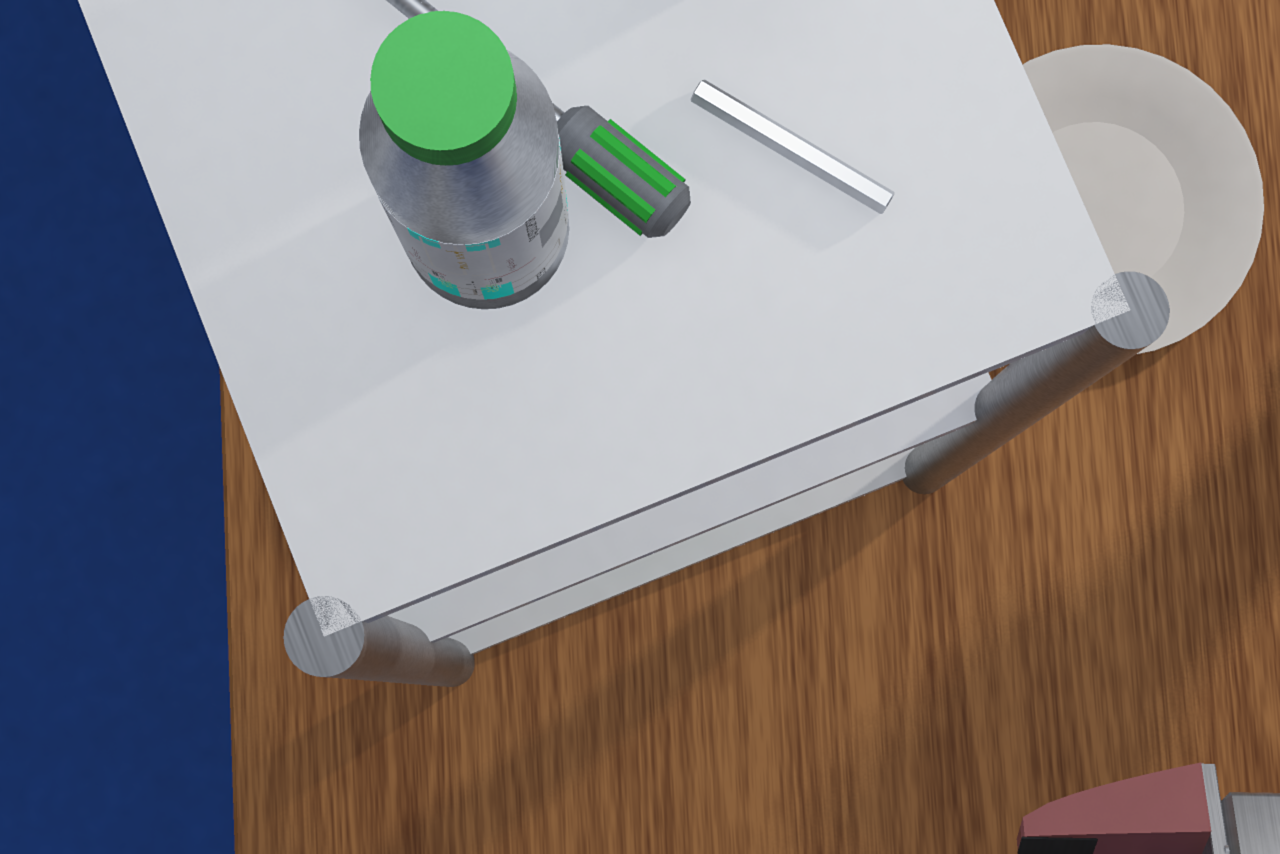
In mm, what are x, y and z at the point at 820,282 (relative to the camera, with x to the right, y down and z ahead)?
(49, -39, 586)

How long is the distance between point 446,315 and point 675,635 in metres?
0.43

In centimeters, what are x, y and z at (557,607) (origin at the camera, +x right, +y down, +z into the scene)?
(-3.7, 8.2, 97.2)

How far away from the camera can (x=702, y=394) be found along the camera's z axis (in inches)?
22.90

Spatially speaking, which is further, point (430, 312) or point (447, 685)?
point (447, 685)

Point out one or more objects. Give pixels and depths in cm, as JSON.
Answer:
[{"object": "screwdriver", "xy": [610, 164], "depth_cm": 57.1}]

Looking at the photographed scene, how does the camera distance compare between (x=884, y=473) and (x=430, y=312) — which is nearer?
(x=430, y=312)

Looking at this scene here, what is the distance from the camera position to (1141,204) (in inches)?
39.71

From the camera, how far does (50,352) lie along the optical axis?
1.71 m

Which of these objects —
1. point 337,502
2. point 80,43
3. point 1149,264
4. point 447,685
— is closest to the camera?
point 337,502

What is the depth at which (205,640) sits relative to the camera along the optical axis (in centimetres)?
167.8

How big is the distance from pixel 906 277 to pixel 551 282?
0.10 meters

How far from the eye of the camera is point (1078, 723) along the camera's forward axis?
98.2 centimetres

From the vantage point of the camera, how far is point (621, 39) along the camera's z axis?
0.59 metres

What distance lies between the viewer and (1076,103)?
1.01 metres

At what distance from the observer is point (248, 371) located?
582 mm

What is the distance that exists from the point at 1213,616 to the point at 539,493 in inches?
19.99

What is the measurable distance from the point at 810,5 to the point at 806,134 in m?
0.04
